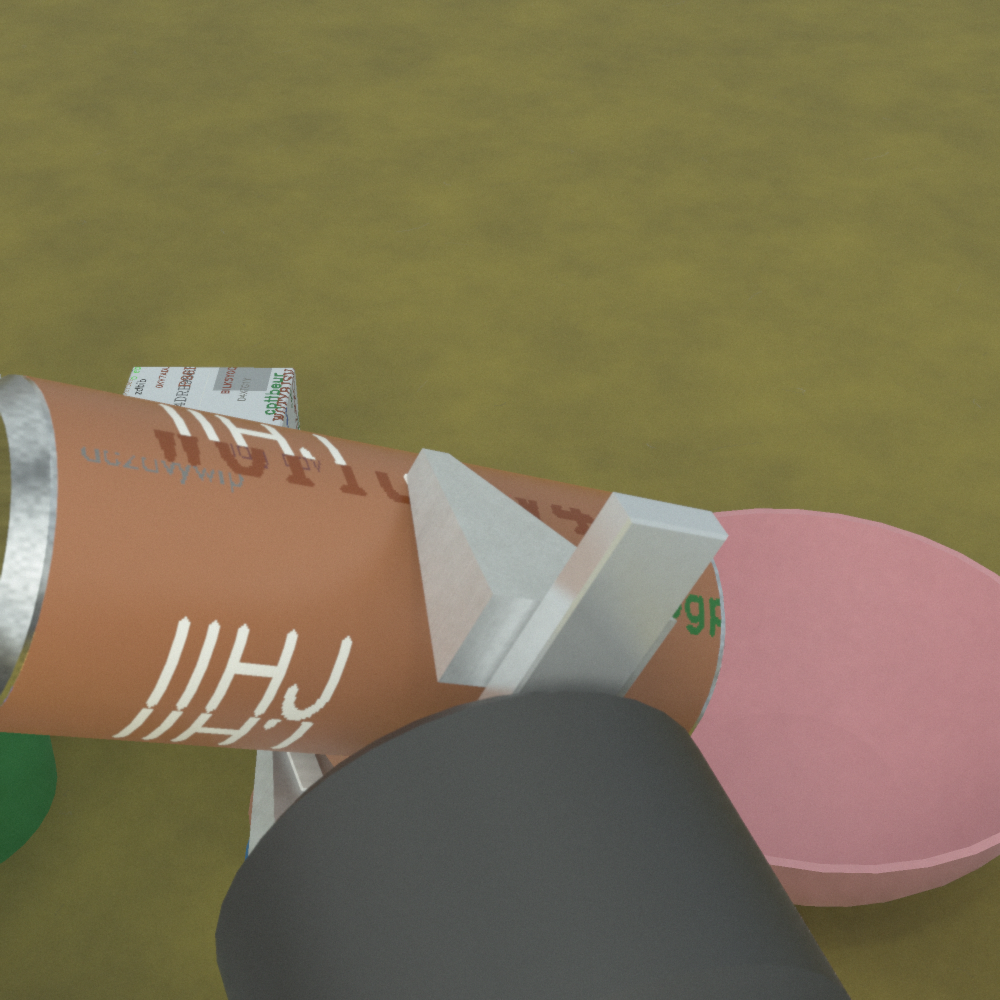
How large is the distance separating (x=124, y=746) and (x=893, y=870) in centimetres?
26.8

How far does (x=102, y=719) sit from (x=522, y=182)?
2.445 ft

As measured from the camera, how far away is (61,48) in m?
1.124

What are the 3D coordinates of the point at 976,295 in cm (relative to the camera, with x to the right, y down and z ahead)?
(24.5, -10.5, 83.7)

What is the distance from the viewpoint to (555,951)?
0.186 meters

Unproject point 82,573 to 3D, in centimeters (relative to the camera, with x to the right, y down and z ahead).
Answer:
(-5.7, 1.0, 22.4)

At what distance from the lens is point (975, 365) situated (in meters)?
0.780

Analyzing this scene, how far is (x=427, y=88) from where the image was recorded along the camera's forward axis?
3.497 feet

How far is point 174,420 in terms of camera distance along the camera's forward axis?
0.245 m

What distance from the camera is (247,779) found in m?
0.556

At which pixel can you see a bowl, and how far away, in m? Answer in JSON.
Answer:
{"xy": [856, 704], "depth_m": 0.578}

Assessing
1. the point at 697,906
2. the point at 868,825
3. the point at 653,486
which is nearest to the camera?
the point at 697,906

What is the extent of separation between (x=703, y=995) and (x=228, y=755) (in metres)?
0.399

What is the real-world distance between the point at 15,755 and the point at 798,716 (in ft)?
0.871

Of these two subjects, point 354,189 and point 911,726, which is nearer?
point 911,726

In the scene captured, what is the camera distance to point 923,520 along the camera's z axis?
0.678 metres

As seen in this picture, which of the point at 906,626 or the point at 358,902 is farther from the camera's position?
the point at 906,626

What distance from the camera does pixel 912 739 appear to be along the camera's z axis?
1.844 feet
